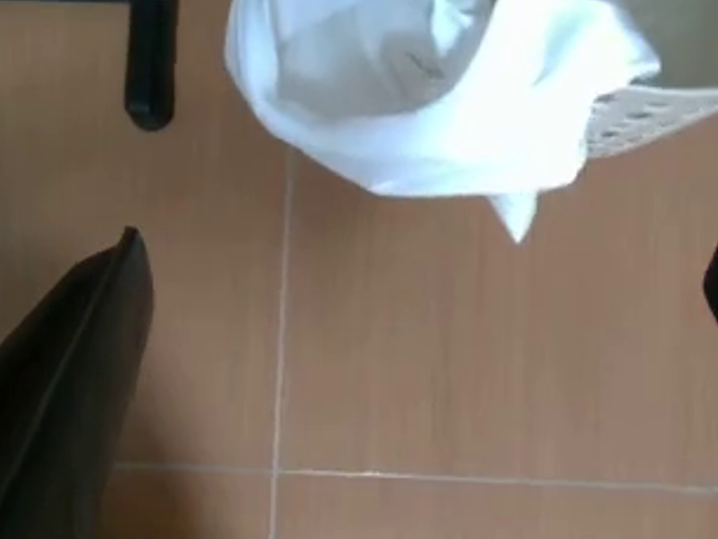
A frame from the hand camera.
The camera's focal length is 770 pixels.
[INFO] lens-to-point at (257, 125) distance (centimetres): 72.2
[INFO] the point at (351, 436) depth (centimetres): 68.5
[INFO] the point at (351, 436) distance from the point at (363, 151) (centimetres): 33.9
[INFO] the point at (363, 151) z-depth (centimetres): 42.4
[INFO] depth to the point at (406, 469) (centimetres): 68.0
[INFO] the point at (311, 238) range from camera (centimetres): 70.8
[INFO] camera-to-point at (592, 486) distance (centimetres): 67.4
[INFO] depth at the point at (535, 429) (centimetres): 68.1
